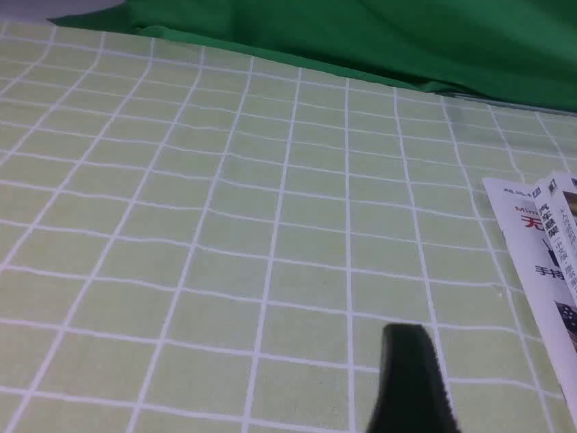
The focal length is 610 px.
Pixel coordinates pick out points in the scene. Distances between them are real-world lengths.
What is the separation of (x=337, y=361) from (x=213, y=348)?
64mm

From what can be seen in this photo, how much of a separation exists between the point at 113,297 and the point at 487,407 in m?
0.20

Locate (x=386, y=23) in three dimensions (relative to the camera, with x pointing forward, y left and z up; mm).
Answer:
(609, -98, 192)

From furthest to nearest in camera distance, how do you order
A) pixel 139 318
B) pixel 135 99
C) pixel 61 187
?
1. pixel 135 99
2. pixel 61 187
3. pixel 139 318

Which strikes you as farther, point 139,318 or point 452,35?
point 452,35

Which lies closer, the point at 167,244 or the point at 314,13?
the point at 167,244

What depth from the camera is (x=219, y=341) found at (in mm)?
323

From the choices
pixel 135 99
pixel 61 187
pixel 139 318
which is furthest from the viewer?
pixel 135 99

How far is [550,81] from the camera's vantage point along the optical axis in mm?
605

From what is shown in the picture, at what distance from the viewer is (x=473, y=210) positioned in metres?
0.45

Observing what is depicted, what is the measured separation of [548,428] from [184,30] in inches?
20.72

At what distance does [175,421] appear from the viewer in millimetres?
282

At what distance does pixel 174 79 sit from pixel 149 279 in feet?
0.92

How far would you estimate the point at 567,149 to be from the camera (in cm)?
54.1

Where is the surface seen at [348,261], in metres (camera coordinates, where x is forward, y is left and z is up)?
(0.387, -0.038, -0.029)

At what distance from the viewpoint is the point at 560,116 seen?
0.60 meters

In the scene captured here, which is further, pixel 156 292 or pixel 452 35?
pixel 452 35

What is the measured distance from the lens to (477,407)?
302mm

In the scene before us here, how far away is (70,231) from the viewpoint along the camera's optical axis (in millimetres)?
386

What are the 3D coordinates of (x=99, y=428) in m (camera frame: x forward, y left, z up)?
(0.276, 0.083, -0.093)

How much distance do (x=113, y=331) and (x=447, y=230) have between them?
0.758 feet

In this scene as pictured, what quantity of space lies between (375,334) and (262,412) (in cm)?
8.1

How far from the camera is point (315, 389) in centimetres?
30.4
